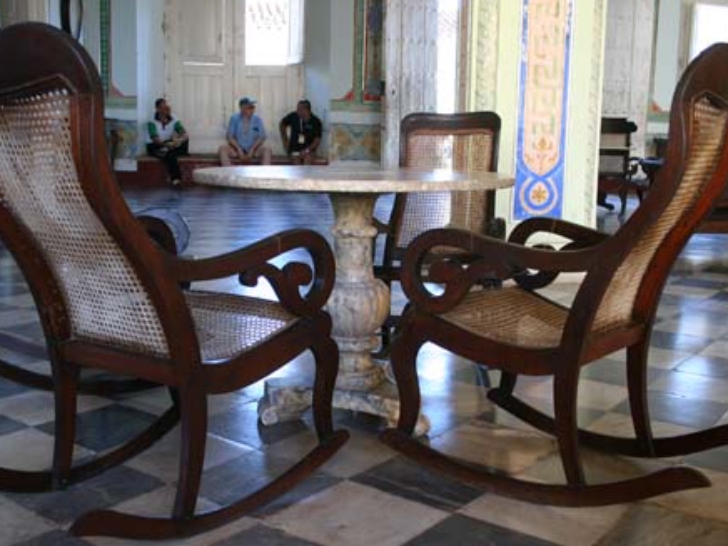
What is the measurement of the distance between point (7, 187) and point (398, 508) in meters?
1.07

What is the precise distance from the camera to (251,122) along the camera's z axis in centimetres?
1118

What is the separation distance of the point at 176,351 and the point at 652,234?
106cm

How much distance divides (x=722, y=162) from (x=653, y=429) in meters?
0.88

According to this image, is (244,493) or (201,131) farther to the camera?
(201,131)

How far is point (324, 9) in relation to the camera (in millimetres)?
11571

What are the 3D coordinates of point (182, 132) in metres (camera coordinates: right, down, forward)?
(-2.33, -1.80, 11.17)

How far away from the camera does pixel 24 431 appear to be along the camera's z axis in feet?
7.73

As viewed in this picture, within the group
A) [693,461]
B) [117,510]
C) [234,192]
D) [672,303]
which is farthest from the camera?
[234,192]

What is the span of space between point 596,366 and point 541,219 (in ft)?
3.14

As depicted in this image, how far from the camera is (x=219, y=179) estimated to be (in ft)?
7.47

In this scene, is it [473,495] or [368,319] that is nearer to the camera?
[473,495]

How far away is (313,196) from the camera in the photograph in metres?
10.5

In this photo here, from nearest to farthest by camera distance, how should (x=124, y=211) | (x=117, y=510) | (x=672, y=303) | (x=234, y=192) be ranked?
(x=124, y=211), (x=117, y=510), (x=672, y=303), (x=234, y=192)

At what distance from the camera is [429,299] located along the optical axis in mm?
2071

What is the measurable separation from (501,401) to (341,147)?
9.03 metres

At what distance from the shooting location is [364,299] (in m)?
2.53

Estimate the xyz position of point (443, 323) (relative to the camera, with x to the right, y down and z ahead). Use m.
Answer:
(0.19, 0.12, 2.07)

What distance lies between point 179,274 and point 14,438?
953 mm

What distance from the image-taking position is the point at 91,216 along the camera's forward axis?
1646 mm

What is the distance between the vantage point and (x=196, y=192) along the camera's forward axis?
10518mm

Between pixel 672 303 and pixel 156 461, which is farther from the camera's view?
pixel 672 303

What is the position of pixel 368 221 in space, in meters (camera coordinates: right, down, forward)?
(0.01, -0.15, 2.54)
